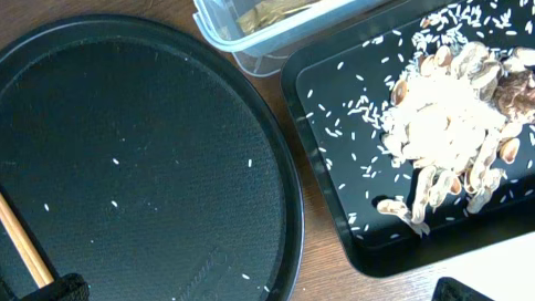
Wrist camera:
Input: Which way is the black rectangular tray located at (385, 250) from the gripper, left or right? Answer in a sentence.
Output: In this image, the black rectangular tray located at (385, 250) sits on the gripper's right.
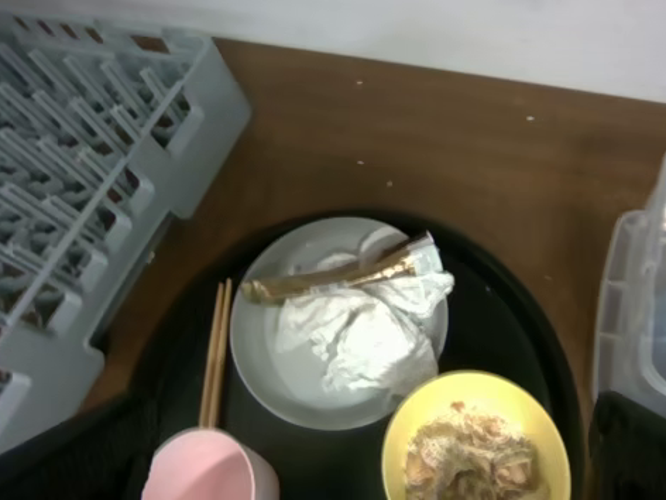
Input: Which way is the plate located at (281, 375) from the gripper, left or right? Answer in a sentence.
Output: In this image, the plate located at (281, 375) sits on the gripper's left.
